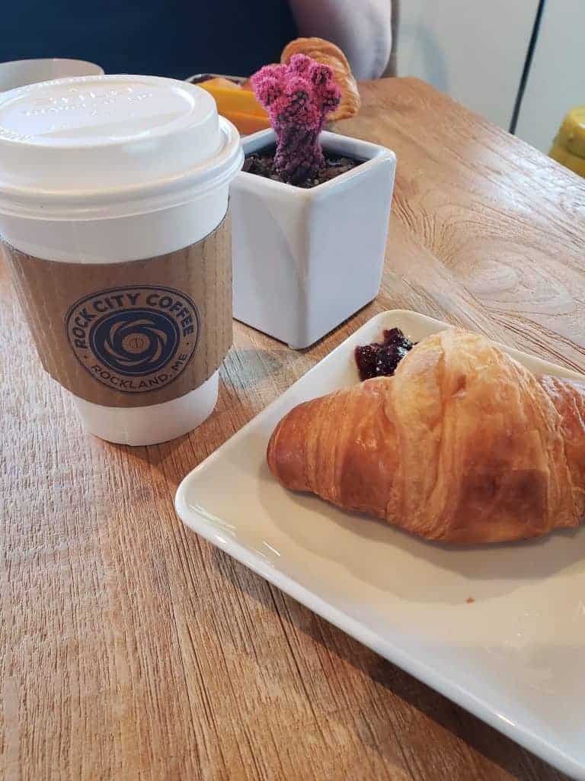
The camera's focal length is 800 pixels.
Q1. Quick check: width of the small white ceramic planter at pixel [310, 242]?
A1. 8.0cm

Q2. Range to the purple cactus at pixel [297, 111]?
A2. 35.1cm

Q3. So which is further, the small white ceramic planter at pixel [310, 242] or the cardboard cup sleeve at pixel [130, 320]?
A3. the small white ceramic planter

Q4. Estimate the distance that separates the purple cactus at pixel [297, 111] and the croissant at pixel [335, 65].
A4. 25.6cm

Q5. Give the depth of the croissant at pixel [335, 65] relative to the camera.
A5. 57.9cm

